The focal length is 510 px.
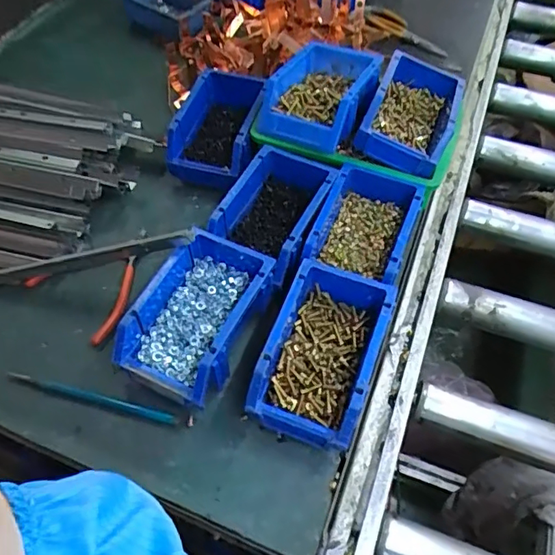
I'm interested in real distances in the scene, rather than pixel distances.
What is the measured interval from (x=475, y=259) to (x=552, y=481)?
887 mm

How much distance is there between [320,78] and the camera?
658mm

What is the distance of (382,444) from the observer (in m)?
0.513

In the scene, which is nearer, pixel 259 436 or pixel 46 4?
pixel 259 436

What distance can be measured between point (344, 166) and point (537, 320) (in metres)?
0.296

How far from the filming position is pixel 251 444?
1.603 ft

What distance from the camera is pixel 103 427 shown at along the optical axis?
494mm

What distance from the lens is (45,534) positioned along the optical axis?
0.253 metres

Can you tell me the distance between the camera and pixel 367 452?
504mm

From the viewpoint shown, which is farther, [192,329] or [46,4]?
[46,4]

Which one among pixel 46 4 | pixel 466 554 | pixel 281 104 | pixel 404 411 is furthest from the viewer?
pixel 46 4

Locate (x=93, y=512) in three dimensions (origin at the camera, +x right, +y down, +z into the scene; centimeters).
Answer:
(-9.3, 11.9, 25.8)

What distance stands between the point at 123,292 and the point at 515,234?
53.1 cm

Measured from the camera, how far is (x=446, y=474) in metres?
1.106

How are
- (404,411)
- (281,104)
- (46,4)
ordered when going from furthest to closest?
(46,4) > (281,104) > (404,411)

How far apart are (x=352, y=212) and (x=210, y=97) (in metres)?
0.270

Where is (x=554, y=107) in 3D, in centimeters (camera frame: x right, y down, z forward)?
(47.4, -29.1, 87.2)

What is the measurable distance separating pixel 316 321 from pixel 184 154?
306 mm

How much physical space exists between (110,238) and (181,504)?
333 millimetres

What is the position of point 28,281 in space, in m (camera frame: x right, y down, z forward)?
(-0.285, 0.005, 0.583)

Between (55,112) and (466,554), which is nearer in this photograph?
(466,554)

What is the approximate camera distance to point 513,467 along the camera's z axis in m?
0.783

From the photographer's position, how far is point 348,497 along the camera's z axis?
18.90 inches
